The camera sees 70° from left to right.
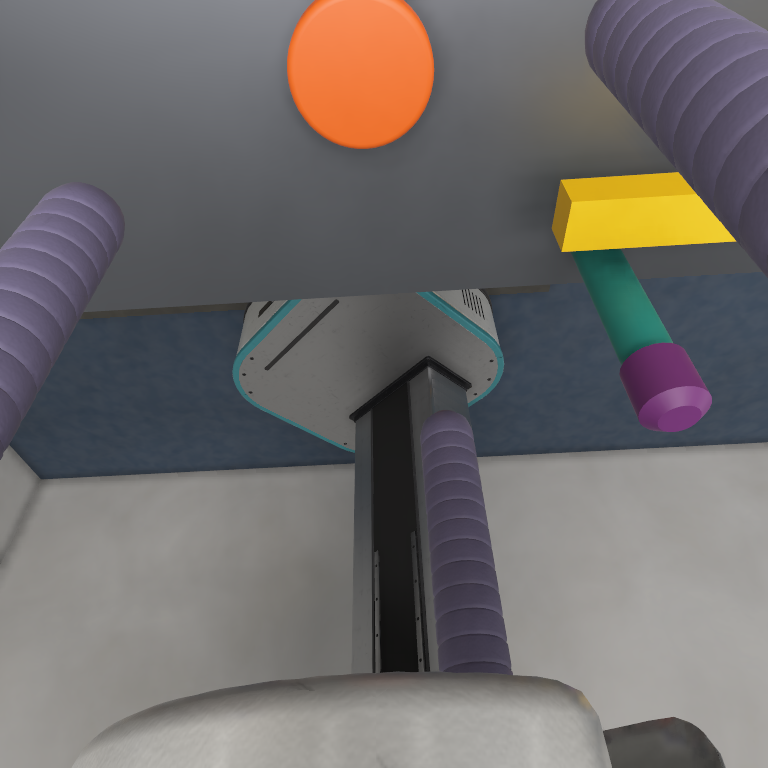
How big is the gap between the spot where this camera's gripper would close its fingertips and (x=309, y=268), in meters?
0.28

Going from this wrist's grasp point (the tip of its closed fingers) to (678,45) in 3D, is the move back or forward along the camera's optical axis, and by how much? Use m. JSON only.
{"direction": "back", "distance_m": 0.066}

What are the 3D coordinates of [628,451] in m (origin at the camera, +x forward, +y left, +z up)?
(1.868, -0.827, -0.228)

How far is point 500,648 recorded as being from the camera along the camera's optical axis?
0.415 feet

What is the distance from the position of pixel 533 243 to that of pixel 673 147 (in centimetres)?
34.2

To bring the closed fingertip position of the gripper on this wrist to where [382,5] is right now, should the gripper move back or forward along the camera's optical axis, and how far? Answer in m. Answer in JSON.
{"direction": "forward", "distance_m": 0.124}

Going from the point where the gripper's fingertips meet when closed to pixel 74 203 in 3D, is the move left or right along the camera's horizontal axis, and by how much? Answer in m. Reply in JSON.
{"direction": "left", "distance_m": 0.061}

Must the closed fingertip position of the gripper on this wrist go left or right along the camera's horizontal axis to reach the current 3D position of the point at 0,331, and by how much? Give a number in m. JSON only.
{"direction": "left", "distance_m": 0.059}

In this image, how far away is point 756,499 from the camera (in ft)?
5.64

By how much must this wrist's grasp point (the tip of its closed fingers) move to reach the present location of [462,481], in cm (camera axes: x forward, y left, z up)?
(1.8, -2.3, -6.0)

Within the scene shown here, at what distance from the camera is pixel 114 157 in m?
0.34

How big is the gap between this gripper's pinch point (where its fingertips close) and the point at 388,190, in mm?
247

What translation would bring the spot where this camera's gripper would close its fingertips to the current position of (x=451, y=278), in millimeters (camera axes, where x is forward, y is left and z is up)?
(280, -52, 47)

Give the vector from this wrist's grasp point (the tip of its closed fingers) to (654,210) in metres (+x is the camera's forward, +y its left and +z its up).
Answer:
(0.152, -0.142, 0.058)

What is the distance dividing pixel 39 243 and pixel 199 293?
334 mm

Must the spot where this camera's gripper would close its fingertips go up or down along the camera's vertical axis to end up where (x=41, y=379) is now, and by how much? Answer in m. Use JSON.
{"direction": "down", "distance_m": 0.032}

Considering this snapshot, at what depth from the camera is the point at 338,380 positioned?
1212mm

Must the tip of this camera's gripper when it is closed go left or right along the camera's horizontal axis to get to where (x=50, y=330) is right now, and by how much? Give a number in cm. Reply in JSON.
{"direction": "left", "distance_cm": 5.6}

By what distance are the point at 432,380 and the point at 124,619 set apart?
1.17m

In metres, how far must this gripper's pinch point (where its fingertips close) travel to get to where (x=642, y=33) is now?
0.07
